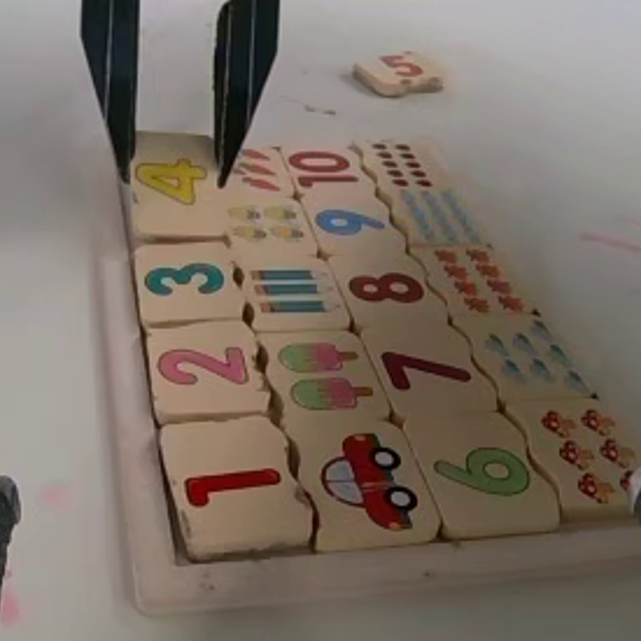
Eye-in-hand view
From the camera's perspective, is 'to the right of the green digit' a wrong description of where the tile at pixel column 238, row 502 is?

Yes.

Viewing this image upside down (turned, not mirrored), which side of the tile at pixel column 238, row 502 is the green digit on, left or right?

Left.

